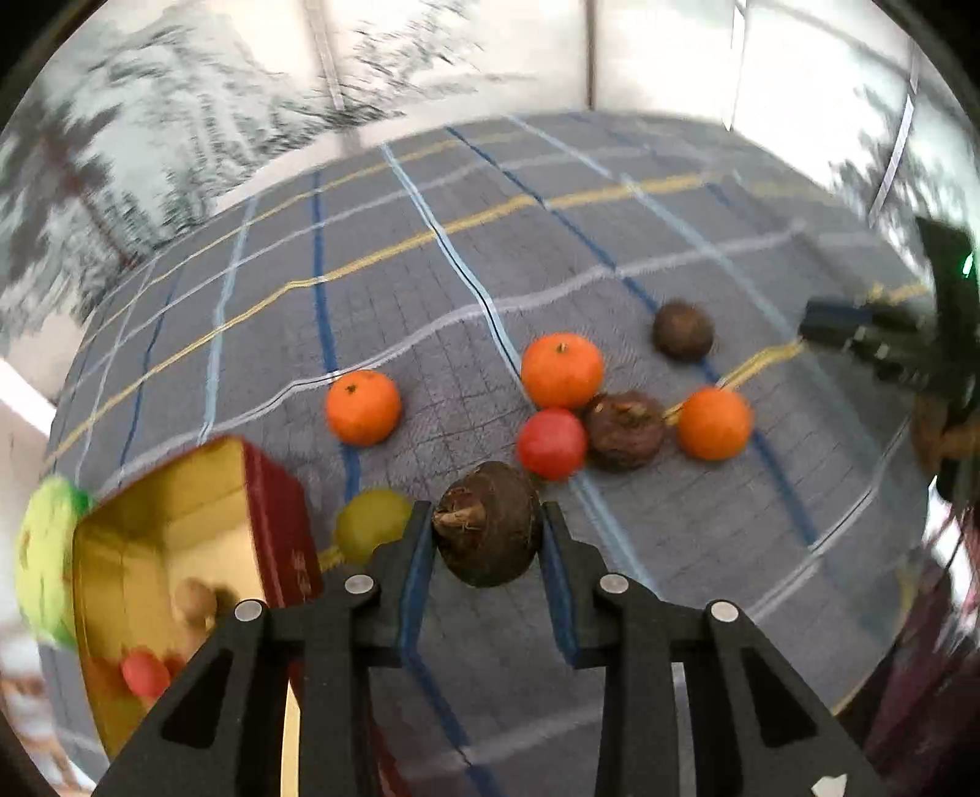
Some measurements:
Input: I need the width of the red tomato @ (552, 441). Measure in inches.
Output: about 1.2in
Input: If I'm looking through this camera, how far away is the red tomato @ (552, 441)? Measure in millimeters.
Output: about 154mm
